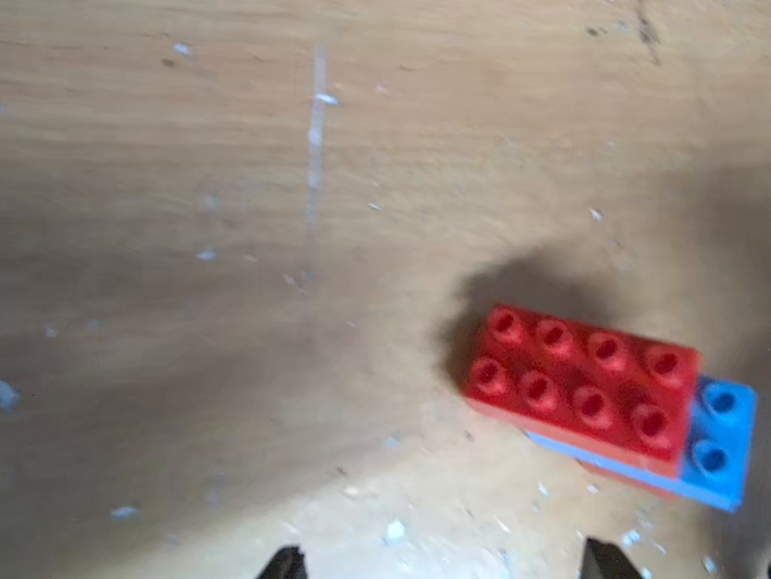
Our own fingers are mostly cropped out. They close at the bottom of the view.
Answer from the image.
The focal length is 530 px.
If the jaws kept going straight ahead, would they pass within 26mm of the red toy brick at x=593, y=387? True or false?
False

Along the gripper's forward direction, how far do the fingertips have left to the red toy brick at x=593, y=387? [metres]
Approx. 0.061m

